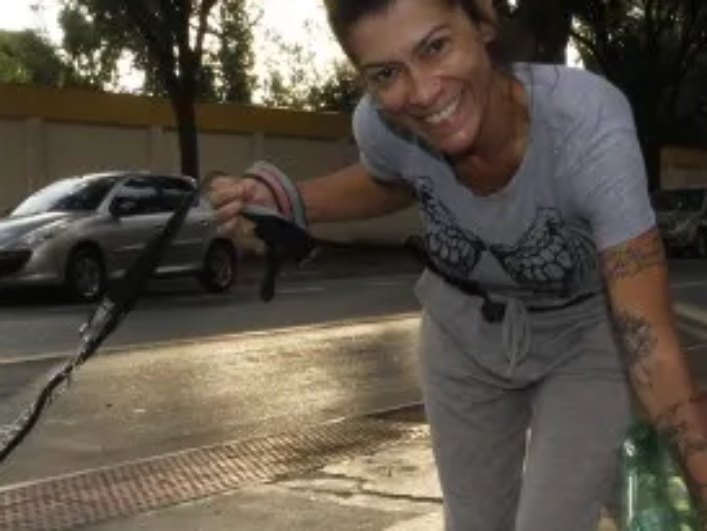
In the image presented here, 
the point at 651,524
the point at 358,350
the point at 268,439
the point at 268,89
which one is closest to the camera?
the point at 651,524

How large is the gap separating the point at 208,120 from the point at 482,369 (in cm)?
2959

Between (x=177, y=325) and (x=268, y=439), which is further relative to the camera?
(x=177, y=325)

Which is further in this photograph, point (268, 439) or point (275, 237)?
point (268, 439)

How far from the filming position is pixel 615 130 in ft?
9.62

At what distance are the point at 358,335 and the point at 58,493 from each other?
710 centimetres

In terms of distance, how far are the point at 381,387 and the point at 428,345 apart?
770cm

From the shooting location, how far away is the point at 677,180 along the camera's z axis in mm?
48862

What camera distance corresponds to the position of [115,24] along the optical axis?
37065mm

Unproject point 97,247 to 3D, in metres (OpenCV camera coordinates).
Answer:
(-2.87, -0.19, 18.40)

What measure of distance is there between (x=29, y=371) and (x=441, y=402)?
871 centimetres

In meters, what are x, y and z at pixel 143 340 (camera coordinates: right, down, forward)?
(-1.75, 0.63, 13.62)

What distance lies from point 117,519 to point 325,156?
2909 cm

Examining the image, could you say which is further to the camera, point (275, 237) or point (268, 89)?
point (268, 89)

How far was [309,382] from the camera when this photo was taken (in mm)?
11211

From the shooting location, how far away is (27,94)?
92.6ft

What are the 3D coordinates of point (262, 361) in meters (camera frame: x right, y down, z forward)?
(-0.68, 0.73, 12.27)

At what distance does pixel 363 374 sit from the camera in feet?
38.2

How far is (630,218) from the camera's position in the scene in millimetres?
2868

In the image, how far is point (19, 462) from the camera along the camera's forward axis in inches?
320

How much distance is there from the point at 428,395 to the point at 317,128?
106 feet

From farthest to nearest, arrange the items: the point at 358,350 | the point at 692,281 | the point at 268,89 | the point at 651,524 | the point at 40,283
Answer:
the point at 268,89, the point at 692,281, the point at 40,283, the point at 358,350, the point at 651,524

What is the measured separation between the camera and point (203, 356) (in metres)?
12.5
